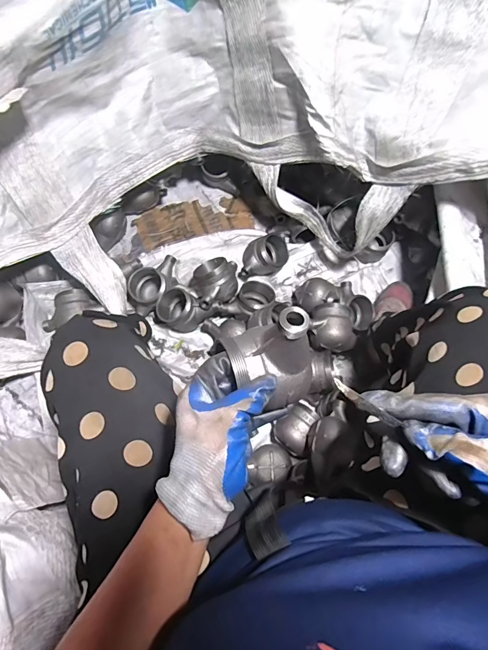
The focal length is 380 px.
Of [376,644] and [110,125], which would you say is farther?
[110,125]

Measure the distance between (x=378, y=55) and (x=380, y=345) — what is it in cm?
50.9

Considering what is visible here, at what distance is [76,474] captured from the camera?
14.75 inches

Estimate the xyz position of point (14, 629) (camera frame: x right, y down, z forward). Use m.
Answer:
(-0.283, 0.377, 0.473)

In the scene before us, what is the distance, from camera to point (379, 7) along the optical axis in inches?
24.41

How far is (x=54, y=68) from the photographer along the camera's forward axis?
0.63m

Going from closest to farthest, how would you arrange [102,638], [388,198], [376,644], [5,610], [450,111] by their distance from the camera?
1. [376,644]
2. [102,638]
3. [5,610]
4. [450,111]
5. [388,198]

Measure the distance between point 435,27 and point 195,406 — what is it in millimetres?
727

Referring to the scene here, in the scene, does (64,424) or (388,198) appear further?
(388,198)

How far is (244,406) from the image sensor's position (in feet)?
1.01

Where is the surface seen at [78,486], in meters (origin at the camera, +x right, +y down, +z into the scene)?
(-0.160, 0.156, 0.368)

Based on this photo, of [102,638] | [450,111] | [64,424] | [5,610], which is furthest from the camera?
[450,111]

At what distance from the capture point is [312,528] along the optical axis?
1.053 feet

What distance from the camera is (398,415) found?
29.7 centimetres

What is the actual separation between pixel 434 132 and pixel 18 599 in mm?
930

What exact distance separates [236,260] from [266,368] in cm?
60.5

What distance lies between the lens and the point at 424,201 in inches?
31.41

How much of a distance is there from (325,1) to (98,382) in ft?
2.27

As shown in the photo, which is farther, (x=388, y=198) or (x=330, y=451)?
(x=388, y=198)

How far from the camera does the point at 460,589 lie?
0.702ft

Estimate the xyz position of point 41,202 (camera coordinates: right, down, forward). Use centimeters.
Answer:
(-39.2, -23.7, 73.9)

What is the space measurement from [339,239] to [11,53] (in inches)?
27.46

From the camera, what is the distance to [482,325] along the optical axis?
42.0 centimetres
